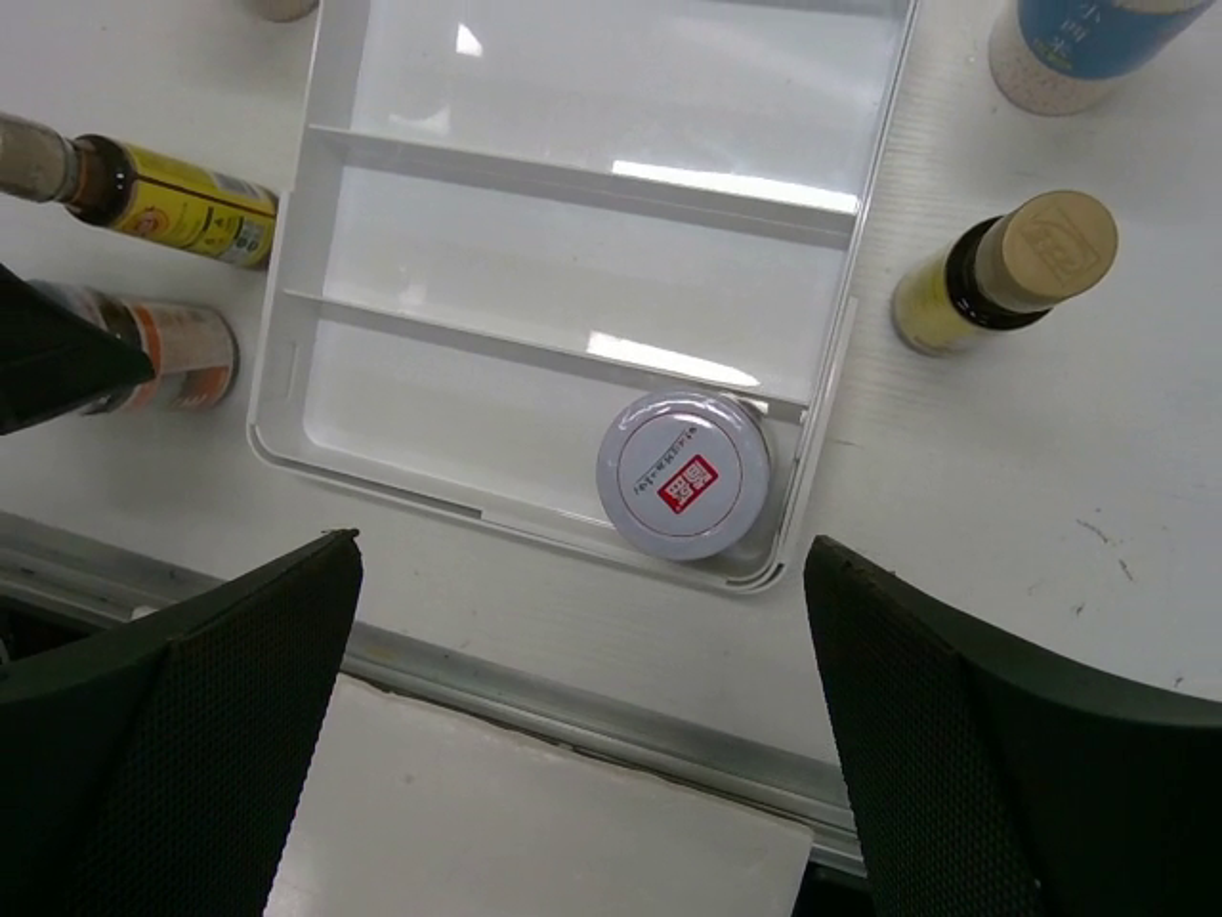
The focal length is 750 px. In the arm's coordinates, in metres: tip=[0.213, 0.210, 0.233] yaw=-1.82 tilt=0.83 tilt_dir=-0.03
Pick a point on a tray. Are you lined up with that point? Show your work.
Tray: pixel (573, 249)
Spot straight below the gripper: (675, 490)
Gap right in the picture: about -0.067 m
Gap up in the picture: about 0.106 m
Picture right, in the arm's axes = (cos(yaw), sin(yaw)) = (cos(-1.82), sin(-1.82)) = (-0.247, -0.969)
Picture up, in the arm's axes = (-sin(yaw), cos(yaw)) = (0.969, -0.247)
Move = gap right * picture right + gap up * picture up = -0.067 * (-0.247, -0.969) + 0.106 * (0.969, -0.247) = (0.119, 0.039) m
Goal = tip + move = (0.213, 0.210) + (0.119, 0.039) = (0.332, 0.249) m
Distance to move = sqrt(0.119^2 + 0.039^2) = 0.125 m
Lined up (within 0.02 m)? 0.125 >= 0.02, so no
